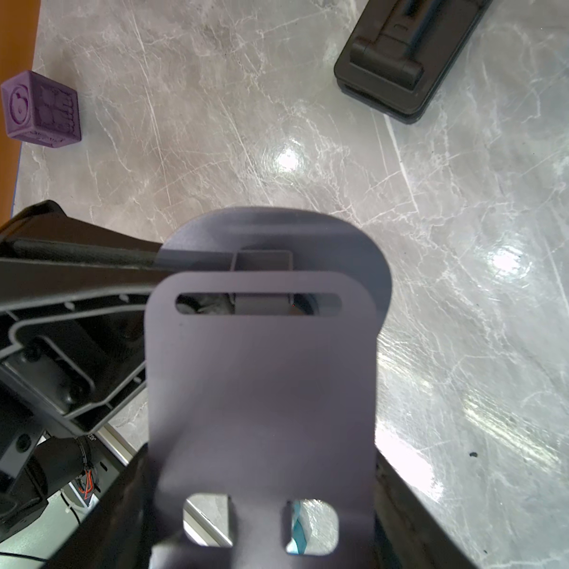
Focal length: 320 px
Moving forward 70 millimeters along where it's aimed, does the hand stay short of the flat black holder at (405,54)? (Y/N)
Y
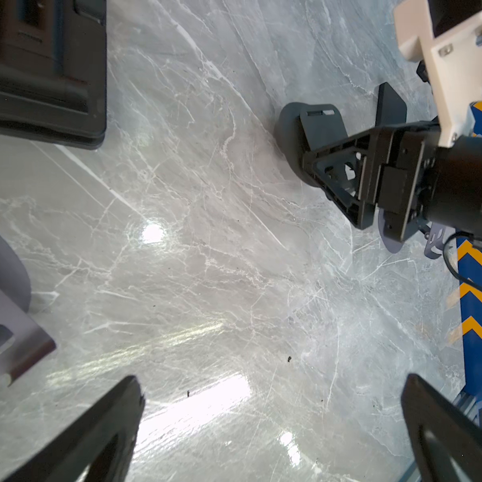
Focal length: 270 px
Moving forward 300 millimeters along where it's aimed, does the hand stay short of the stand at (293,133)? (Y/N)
N
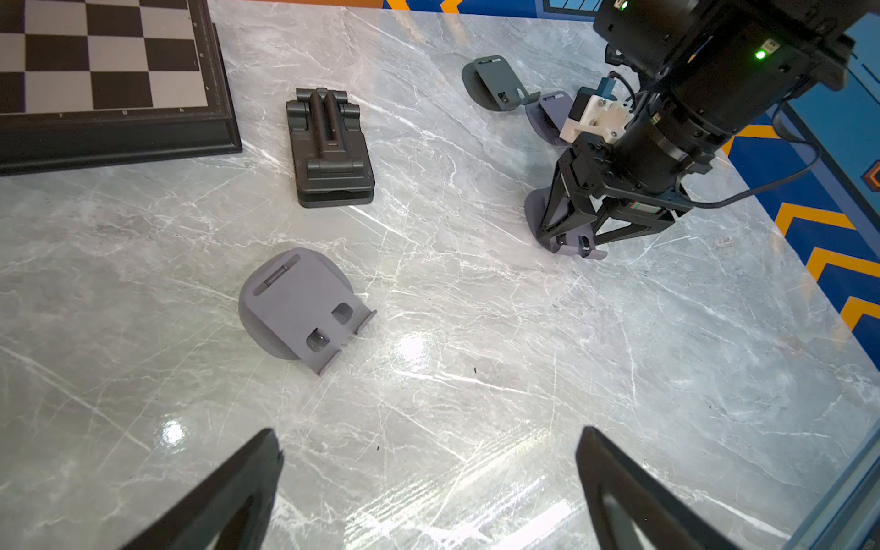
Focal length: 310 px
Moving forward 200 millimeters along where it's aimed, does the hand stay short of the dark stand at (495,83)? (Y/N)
Y
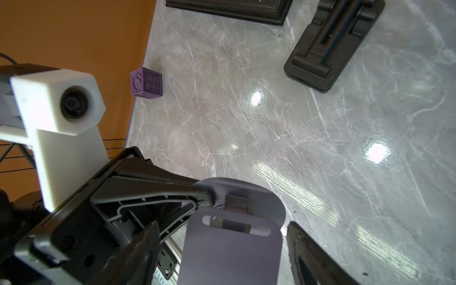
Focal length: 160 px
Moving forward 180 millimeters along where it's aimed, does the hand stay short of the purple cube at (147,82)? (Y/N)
Y
